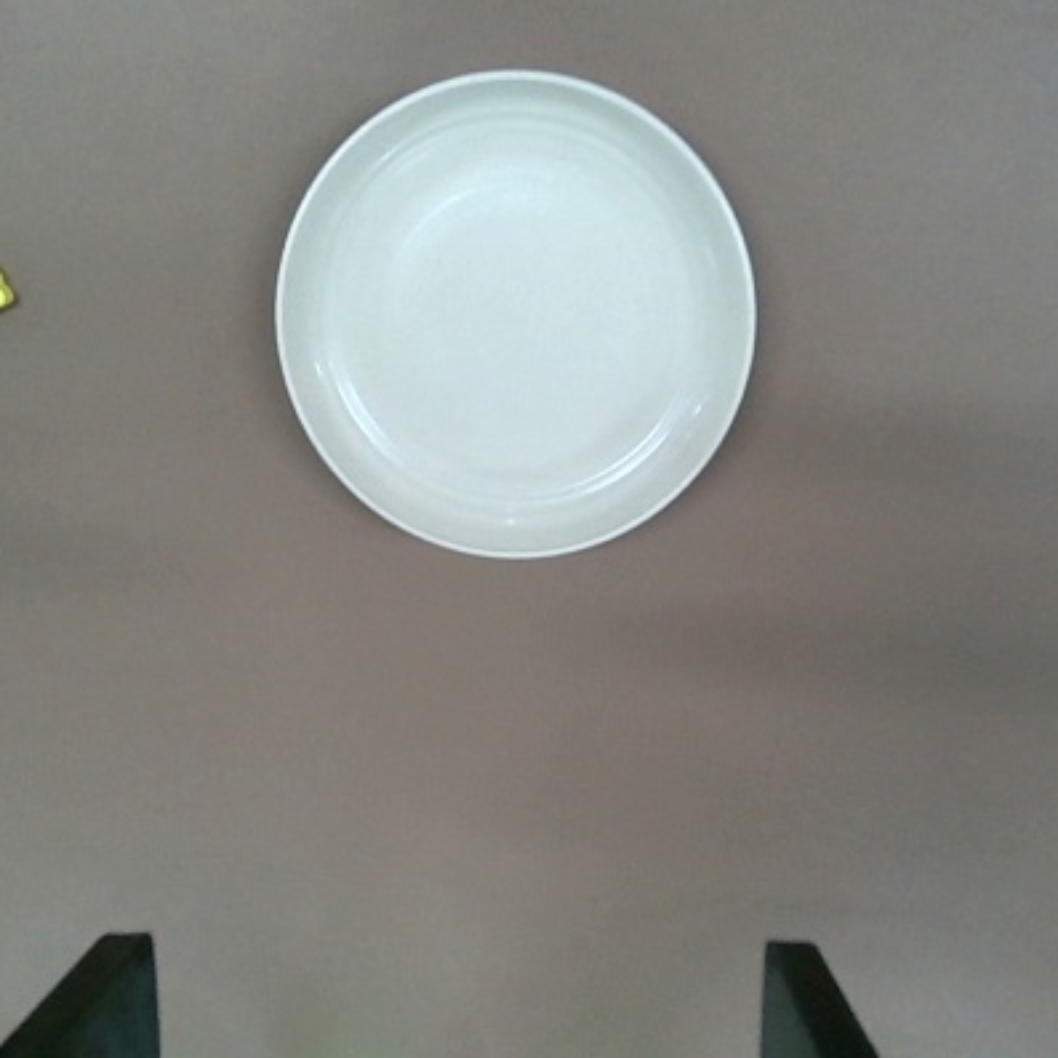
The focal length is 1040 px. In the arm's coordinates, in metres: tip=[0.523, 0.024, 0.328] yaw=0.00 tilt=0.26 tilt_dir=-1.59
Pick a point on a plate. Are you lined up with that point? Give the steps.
Plate: pixel (515, 289)
Spot straight below the gripper: (507, 456)
Gap right in the picture: about 0.005 m
Gap up in the picture: about 0.074 m
Picture right, in the arm's axes = (cos(yaw), sin(yaw)) = (cos(0.00), sin(0.00)) = (1.000, 0.000)
Picture up, in the arm's axes = (-sin(yaw), cos(yaw)) = (0.000, 1.000)
Move = gap right * picture right + gap up * picture up = 0.005 * (1.000, 0.000) + 0.074 * (0.000, 1.000) = (0.005, 0.074) m
New position = tip + move = (0.523, 0.024) + (0.005, 0.074) = (0.528, 0.098) m
Length of the move = sqrt(0.005^2 + 0.074^2) = 0.074 m
Lined up (within 0.02 m)? 0.074 >= 0.02, so no
